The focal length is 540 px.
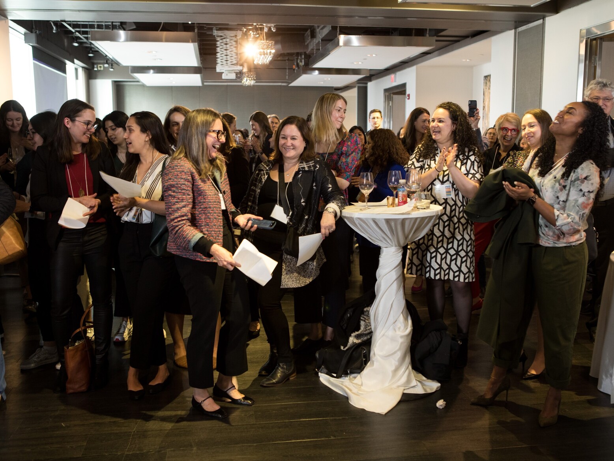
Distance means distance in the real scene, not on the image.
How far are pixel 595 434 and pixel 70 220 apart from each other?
9.32 feet

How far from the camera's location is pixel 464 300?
3.34 meters

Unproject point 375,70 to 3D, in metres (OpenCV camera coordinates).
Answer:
(1.76, -4.08, 13.72)

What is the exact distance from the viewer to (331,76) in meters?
12.6

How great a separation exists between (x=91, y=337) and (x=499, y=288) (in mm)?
2813

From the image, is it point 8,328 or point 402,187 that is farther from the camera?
point 8,328

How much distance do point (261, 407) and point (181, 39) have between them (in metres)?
6.73

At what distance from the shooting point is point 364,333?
10.6 feet

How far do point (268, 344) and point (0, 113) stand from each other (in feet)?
9.54

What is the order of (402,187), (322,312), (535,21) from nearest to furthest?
(402,187)
(322,312)
(535,21)

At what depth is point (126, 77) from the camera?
14503 millimetres

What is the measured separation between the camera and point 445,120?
3253mm

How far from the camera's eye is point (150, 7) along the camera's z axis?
6.01 m

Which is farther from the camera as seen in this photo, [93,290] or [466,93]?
[466,93]

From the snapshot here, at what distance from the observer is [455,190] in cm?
329

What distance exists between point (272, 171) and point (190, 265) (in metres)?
0.86

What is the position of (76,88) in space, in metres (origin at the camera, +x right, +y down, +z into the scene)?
(-5.78, -3.56, 13.44)

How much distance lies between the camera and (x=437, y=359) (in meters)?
3.13

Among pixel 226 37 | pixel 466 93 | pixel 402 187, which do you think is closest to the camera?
pixel 402 187

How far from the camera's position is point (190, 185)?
249 centimetres

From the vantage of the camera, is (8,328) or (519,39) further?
(519,39)

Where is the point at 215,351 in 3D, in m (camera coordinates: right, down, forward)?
(-0.61, 0.80, 3.54)

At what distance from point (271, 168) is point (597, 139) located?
1697 millimetres
